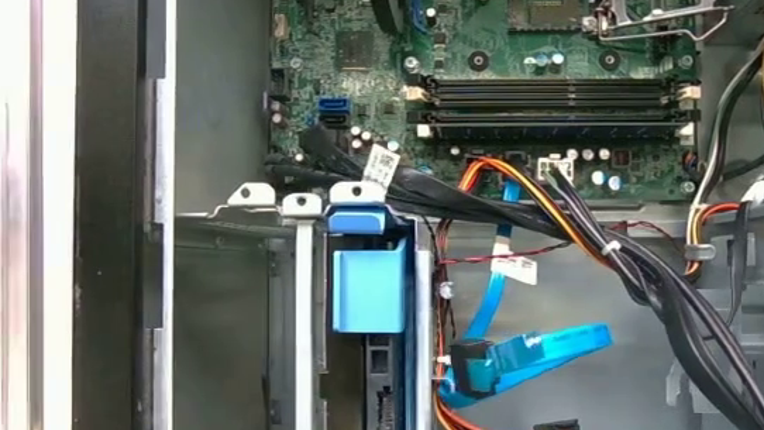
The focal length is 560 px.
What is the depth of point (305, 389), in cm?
18.1
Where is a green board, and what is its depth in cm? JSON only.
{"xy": [330, 52], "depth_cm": 32.1}
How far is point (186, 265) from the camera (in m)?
0.231
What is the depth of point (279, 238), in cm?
32.3
